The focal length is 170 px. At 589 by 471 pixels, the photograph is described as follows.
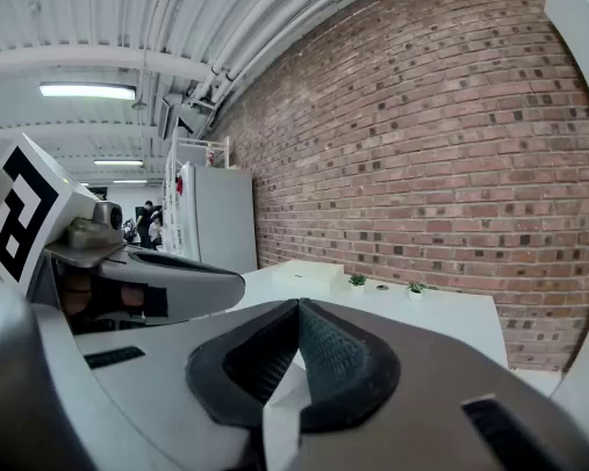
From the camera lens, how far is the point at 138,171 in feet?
10.60

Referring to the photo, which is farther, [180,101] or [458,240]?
[180,101]

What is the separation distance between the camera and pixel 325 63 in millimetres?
824

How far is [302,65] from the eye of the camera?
37.82 inches

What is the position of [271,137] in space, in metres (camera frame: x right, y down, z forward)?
(-0.205, -0.833, 1.344)

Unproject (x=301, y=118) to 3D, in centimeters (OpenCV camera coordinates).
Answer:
(4.6, -81.9, 106.7)

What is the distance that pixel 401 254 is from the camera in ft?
2.49

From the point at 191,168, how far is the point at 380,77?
137.6 centimetres

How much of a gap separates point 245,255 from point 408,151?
1455mm

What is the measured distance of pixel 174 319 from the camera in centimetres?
9.1

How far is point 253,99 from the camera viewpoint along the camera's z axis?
1487mm

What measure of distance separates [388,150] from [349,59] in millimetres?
652

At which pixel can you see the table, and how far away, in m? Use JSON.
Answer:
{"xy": [449, 318], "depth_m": 0.456}

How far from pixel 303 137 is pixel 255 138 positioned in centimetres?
70.2

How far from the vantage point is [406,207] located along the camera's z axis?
27.82 inches

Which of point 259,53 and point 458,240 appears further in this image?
point 259,53

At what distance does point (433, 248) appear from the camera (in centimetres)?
64.3

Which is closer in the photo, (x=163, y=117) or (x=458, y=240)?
(x=458, y=240)
